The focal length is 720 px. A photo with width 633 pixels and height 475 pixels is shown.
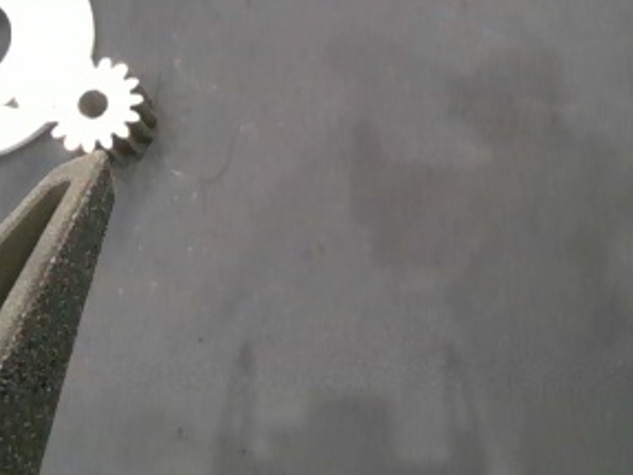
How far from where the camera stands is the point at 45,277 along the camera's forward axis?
0.314 ft

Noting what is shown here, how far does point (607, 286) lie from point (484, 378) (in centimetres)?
8.0

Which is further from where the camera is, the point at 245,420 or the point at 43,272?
the point at 245,420

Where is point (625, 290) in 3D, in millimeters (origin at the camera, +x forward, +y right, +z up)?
(367, 158, -27)

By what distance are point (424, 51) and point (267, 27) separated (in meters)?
0.089

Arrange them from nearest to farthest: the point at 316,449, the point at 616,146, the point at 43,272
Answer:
the point at 43,272 < the point at 316,449 < the point at 616,146

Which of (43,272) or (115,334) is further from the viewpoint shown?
(115,334)

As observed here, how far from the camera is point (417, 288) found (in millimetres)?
371

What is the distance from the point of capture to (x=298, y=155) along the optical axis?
38.6 cm

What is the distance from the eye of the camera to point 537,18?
396 mm

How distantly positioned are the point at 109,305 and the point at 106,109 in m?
0.106

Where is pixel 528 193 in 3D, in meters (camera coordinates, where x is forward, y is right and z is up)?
(0.378, 0.112, 0.024)

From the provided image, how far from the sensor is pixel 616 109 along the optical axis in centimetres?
38.4

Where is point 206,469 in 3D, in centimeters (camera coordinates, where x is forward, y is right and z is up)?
(35.7, -5.4, -11.4)

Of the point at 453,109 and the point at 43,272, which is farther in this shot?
the point at 453,109

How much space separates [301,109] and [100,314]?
5.99 inches

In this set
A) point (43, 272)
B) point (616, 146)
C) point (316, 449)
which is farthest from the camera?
point (616, 146)

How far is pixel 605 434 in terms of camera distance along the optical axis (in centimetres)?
35.4

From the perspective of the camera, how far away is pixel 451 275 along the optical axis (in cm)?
37.1

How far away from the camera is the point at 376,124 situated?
38.8 cm

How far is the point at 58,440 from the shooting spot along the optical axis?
362mm

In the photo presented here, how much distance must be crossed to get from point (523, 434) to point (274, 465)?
123 mm
